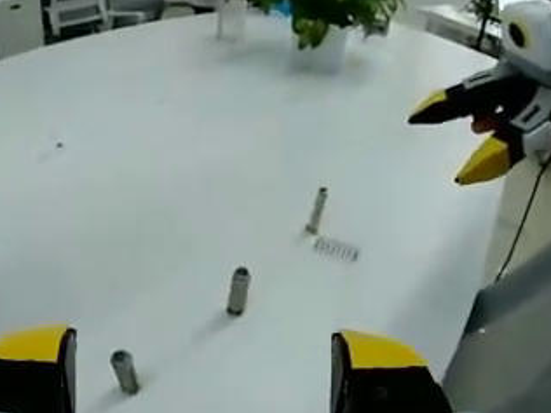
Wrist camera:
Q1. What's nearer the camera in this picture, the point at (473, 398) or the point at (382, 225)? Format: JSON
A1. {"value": "point at (473, 398)"}

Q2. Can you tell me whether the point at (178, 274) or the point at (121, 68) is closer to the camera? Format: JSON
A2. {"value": "point at (178, 274)"}

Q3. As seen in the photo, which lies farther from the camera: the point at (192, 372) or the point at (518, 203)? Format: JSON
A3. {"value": "point at (518, 203)"}

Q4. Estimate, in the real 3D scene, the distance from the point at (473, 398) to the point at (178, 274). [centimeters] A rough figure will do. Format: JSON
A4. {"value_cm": 35}

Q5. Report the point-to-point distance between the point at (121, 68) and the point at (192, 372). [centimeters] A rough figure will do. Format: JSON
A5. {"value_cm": 73}

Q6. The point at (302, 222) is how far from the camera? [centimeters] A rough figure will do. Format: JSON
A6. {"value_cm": 45}

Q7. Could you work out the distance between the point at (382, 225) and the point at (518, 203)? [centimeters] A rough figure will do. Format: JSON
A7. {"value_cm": 215}

